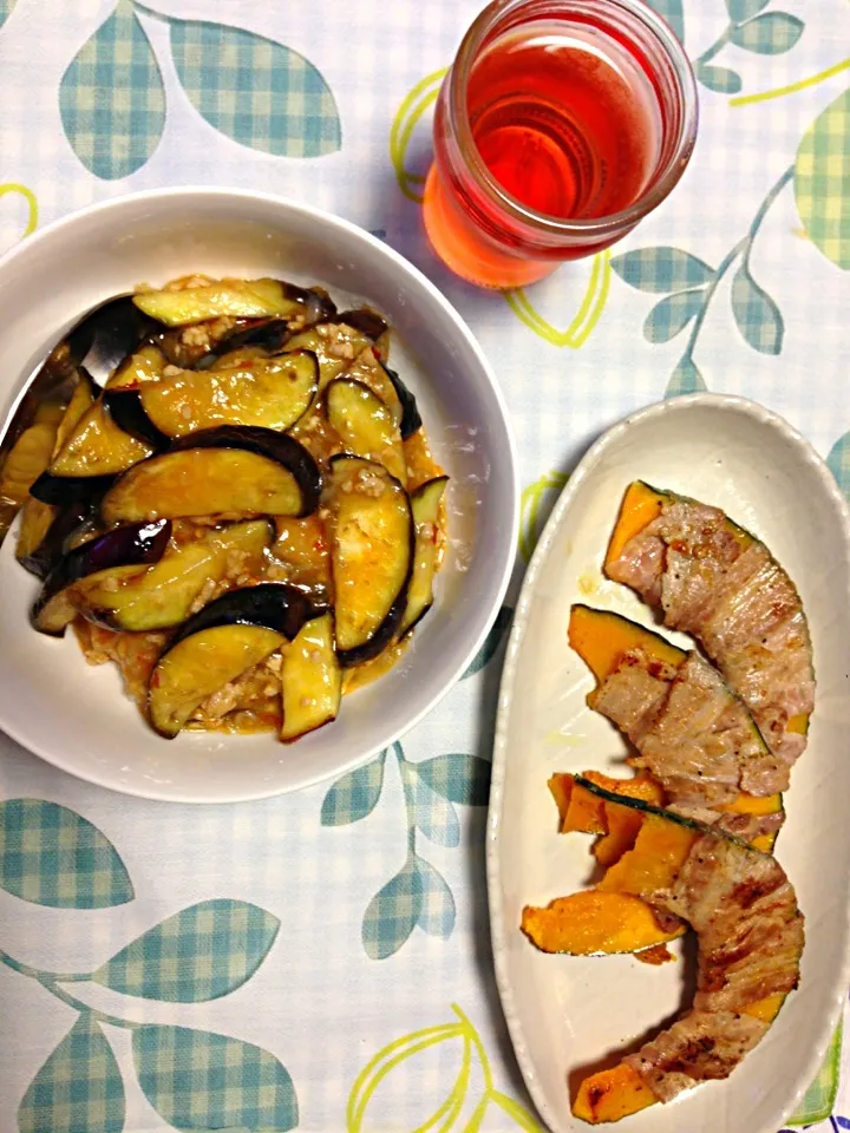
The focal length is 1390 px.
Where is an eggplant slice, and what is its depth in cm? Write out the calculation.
Position in the image: (220, 479)
Edges: (106, 493), (316, 467)
Span in the image = √((316 − 106)² + (493 − 467)²) = 212 px
Real span ≈ 6.5 cm
Depth = focal length × real span ÷ span in the image = 1390 × 6.5 ÷ 212 = 42.6 cm
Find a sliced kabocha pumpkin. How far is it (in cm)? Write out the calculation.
Position in the image: (726, 955)
Edges: (669, 1099), (719, 832)
Span in the image = √((719 − 669)² + (1099 − 832)²) = 272 px
Real span ≈ 9.5 cm
Depth = focal length × real span ÷ span in the image = 1390 × 9.5 ÷ 272 = 48.5 cm
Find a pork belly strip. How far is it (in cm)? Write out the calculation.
Position in the image: (730, 611)
Edges: (661, 508), (805, 741)
Span in the image = √((805 − 661)² + (741 − 508)²) = 274 px
Real span ≈ 9.8 cm
Depth = focal length × real span ÷ span in the image = 1390 × 9.8 ÷ 274 = 49.7 cm
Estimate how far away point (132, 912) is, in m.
0.480
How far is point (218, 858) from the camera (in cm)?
48.1
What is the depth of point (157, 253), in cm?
44.8
